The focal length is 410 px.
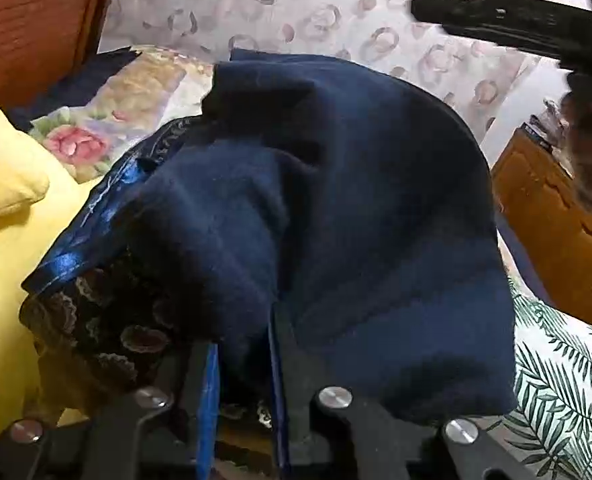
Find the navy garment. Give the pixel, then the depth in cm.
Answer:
(337, 221), 14.1 cm

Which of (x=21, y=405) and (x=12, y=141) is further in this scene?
(x=12, y=141)

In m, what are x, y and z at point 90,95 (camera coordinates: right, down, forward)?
(-0.419, -0.297, 0.738)

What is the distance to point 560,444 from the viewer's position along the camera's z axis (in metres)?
0.236

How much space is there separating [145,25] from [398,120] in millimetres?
1928

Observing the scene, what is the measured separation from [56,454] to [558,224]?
198.4 centimetres

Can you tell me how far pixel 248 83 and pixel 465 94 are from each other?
2051mm

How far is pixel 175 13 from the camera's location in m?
1.649

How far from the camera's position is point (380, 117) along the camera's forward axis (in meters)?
0.171

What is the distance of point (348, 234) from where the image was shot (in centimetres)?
14.1

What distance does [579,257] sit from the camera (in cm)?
143.2

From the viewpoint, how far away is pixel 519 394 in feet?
0.856

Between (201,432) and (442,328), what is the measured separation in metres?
0.093

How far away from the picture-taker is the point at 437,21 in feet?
0.634

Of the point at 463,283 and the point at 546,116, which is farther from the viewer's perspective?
the point at 546,116

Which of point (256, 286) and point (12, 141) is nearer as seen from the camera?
point (256, 286)

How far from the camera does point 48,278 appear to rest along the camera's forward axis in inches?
4.42

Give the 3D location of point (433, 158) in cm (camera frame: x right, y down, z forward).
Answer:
(6.0, -3.4, 16.8)
